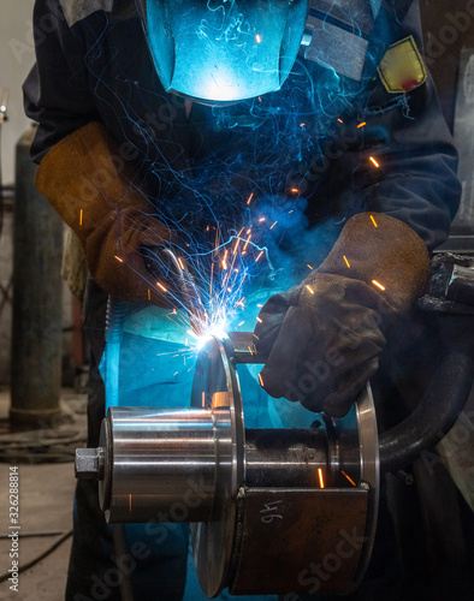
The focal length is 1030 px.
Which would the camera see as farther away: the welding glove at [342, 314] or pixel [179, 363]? Pixel [179, 363]
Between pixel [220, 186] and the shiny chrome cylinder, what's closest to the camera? The shiny chrome cylinder
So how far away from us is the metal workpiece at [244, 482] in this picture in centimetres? About 113.3 centimetres
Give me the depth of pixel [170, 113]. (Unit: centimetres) About 148.8 centimetres
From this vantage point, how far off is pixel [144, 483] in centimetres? About 115.4 centimetres
